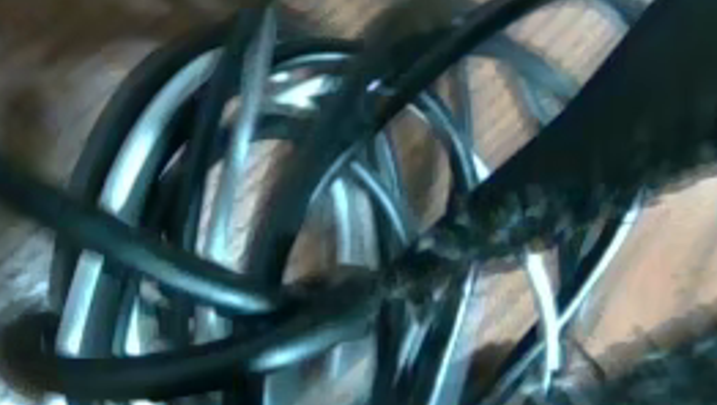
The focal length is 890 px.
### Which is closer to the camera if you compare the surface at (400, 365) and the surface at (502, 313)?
The surface at (400, 365).

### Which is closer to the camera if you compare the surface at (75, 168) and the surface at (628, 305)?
The surface at (75, 168).

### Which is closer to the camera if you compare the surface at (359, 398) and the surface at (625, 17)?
The surface at (359, 398).

